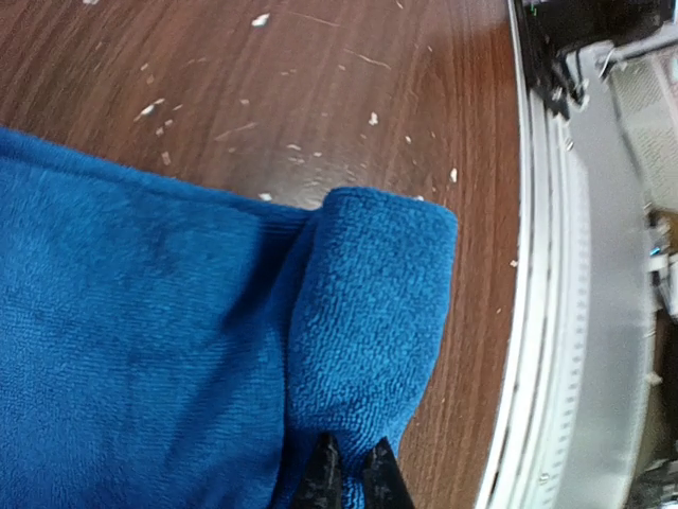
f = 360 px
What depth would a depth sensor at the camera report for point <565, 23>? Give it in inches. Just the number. 9
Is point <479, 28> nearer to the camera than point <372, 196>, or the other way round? point <372, 196>
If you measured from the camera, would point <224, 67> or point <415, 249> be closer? point <415, 249>
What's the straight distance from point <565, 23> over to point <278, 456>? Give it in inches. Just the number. 15
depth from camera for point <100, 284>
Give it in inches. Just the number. 3
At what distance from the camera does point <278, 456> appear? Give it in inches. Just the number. 3
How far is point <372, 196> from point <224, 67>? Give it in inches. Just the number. 3
